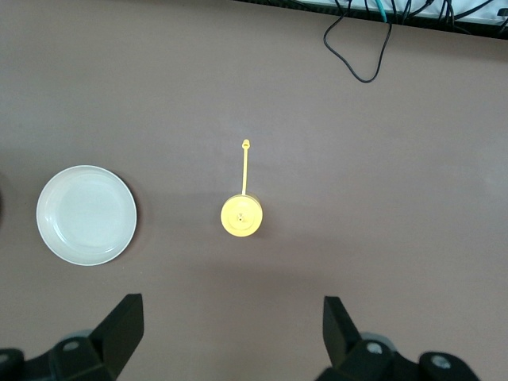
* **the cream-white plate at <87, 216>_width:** 19.3 centimeters.
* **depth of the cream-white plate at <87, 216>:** 61.5 centimeters.
